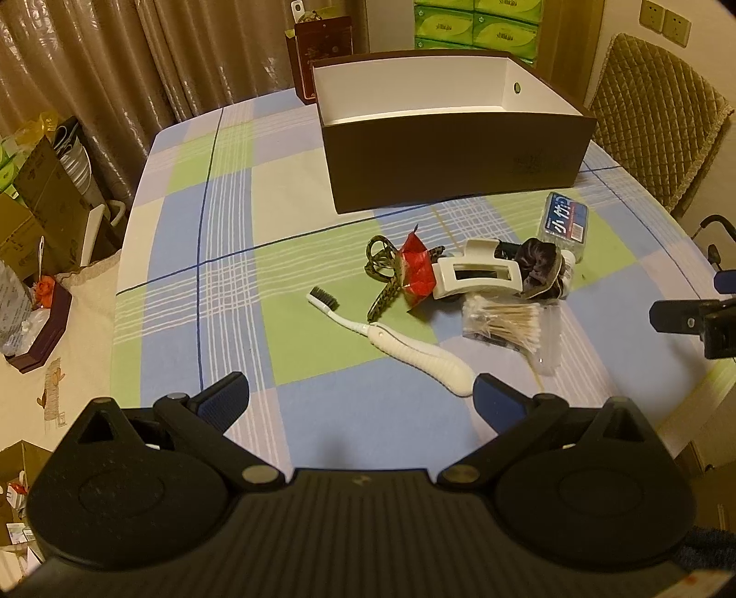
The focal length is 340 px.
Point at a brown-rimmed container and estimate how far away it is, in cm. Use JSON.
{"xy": [417, 125], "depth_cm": 31.3}
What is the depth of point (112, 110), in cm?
105.8
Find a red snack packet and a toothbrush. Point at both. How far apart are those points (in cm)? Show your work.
Red snack packet: at (417, 275), depth ≈ 28.7 cm
Toothbrush: at (428, 358), depth ≈ 27.6 cm
Offset in the image plane ≈ 6.9 cm
Depth offset = 28.7 − 27.6 = 1.1 cm
Straight-line distance = √(offset in the image plane² + depth offset²) = √(6.9² + 1.1²) = 7.0 cm
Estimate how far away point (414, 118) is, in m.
0.305
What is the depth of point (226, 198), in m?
0.439
